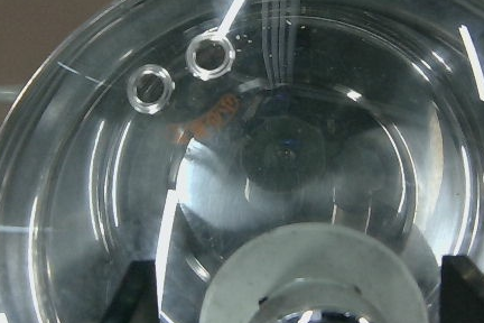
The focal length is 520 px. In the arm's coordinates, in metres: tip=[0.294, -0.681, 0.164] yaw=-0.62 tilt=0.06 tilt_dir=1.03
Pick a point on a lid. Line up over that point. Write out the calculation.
Lid: pixel (453, 147)
Spot straight below the gripper: (296, 273)
Gap right in the picture ≈ 0.082 m
Gap up in the picture ≈ 0.021 m
Picture right, in the arm's axes = (cos(yaw), sin(yaw)) = (cos(-0.62), sin(-0.62)) = (0.814, -0.581)
Picture up, in the arm's axes = (-sin(yaw), cos(yaw)) = (0.581, 0.814)
Move = gap right · picture right + gap up · picture up = 0.082 · (0.814, -0.581) + 0.021 · (0.581, 0.814) = (0.079, -0.031) m
Target = tip + move = (0.294, -0.681) + (0.079, -0.031) = (0.373, -0.712) m
Distance to move = √(0.079² + (-0.031)²) = 0.085 m
Lined up to begin with (within 0.02 m)? 0.085 ≥ 0.02, so no
